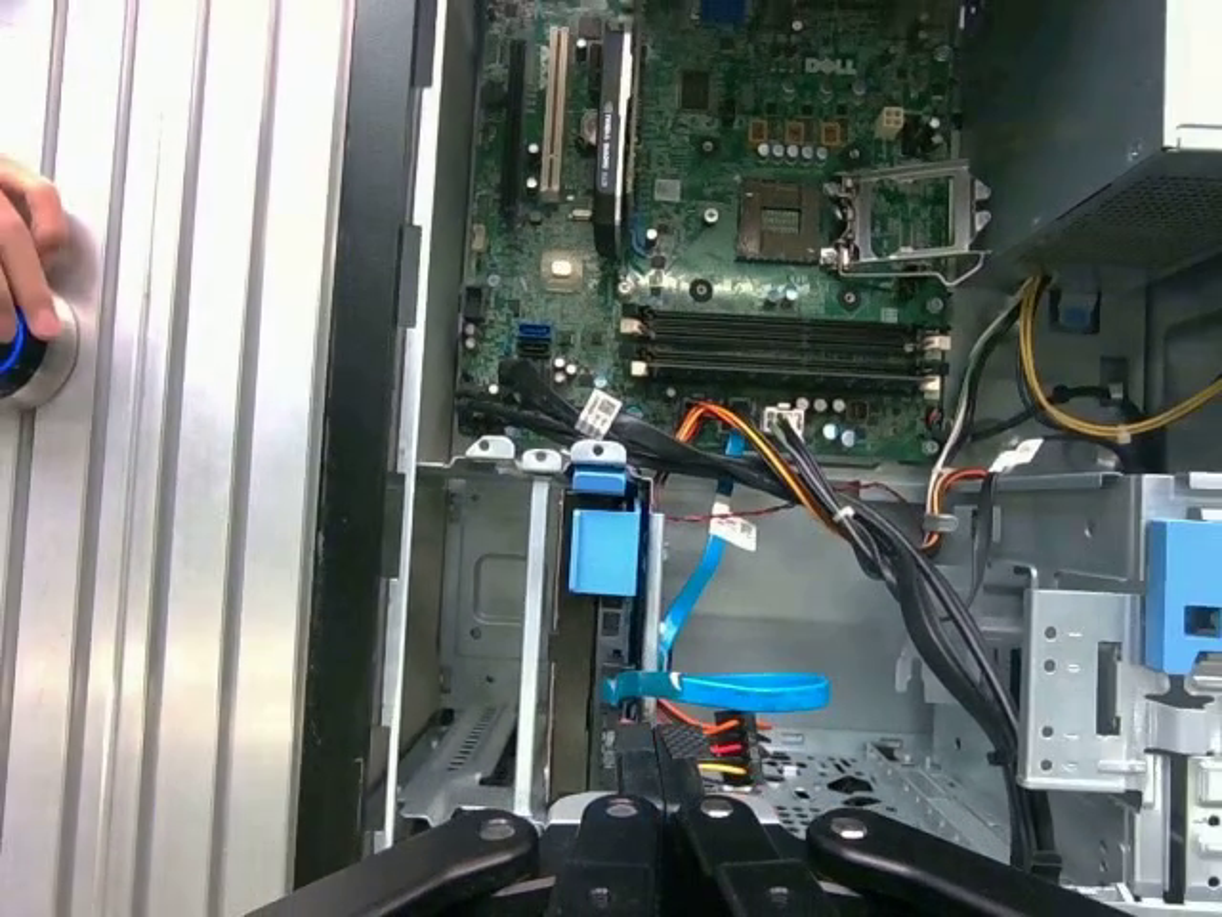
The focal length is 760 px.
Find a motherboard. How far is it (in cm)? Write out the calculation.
Pixel: (722, 195)
Edge pixels: (472, 197), (971, 237)
Size in the image = sqrt((971 - 472)^2 + (237 - 197)^2) = 501 px
Physical size ≈ 24.4 cm
Distance = focal length * physical size / size in the image = 760 * 24.4 / 501 = 37.0 cm
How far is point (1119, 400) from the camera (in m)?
0.384
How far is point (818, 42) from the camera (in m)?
0.387
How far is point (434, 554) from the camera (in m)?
0.368
